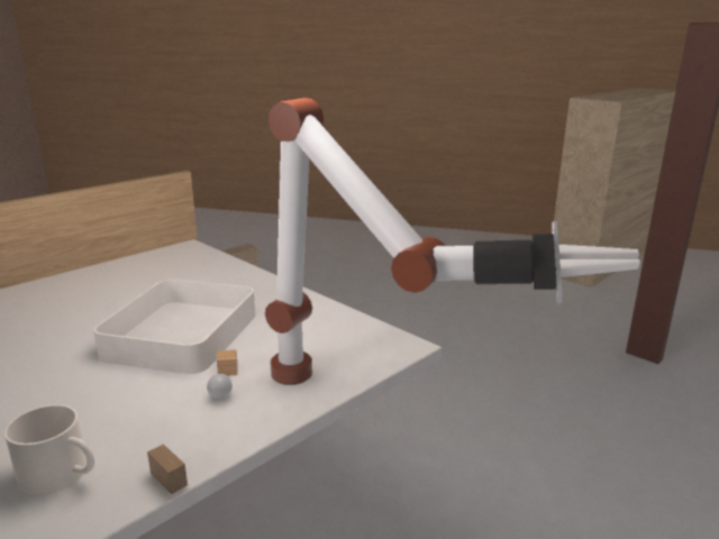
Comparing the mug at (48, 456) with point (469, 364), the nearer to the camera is the mug at (48, 456).
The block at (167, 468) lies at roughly 81 cm from the camera.
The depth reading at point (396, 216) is 81 cm.
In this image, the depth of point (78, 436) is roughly 84 cm.
